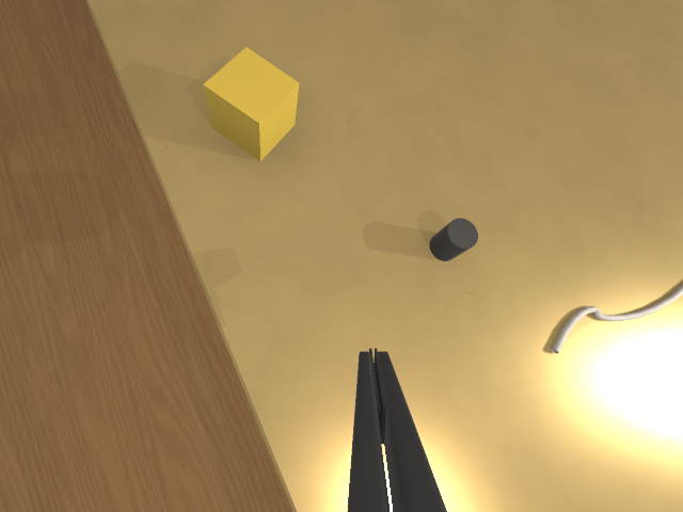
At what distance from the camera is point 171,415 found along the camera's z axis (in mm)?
965

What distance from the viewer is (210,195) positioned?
0.245m

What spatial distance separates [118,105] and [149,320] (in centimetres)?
76.0

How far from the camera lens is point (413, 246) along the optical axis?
264mm

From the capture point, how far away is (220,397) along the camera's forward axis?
3.286ft

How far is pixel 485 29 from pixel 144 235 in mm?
1072

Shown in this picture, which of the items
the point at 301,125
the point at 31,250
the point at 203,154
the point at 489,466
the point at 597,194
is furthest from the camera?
the point at 31,250

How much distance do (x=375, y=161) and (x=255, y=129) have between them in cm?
9.7

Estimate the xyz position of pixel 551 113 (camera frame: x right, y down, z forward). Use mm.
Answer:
(200, -136, 336)

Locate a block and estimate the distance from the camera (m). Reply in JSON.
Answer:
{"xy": [252, 102], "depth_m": 0.224}

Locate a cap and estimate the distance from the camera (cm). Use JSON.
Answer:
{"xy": [454, 239], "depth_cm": 23.8}

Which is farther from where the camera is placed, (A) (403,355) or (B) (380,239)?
(B) (380,239)

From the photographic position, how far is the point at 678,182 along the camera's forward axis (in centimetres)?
34.1

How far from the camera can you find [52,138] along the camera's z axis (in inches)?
44.66

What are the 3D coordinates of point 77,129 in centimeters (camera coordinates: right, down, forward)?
(-86.7, -41.5, 115.9)

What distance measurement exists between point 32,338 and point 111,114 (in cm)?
74.6

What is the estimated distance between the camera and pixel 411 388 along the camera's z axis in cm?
23.1

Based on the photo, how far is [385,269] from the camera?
0.254 meters
